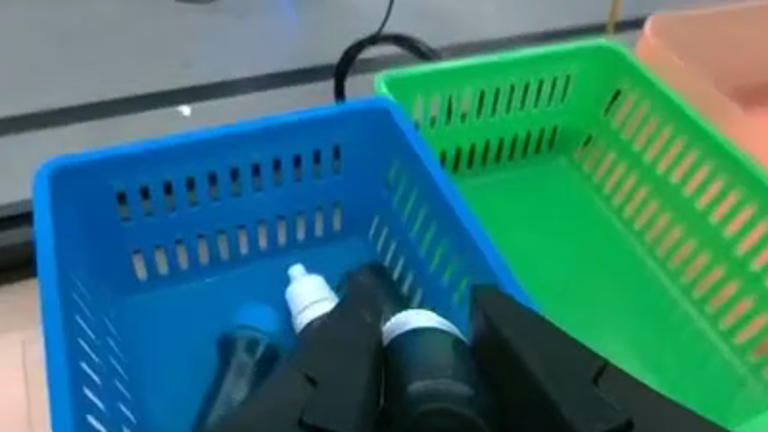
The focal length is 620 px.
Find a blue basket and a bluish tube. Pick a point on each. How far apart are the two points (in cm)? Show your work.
Blue basket: pixel (181, 217), depth ~ 20.0 cm
Bluish tube: pixel (250, 354), depth ~ 17.9 cm
Difference in the image plane ~ 4.7 cm
Depth difference = 20.0 - 17.9 = 2.1 cm
Distance = sqrt(difference in the image plane**2 + depth difference**2) = sqrt(4.7**2 + 2.1**2) = 5.1 cm
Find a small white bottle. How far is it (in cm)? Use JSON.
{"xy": [310, 294], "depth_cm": 19.3}
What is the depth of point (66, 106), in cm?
151.0
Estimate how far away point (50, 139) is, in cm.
142.8
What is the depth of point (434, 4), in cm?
200.2
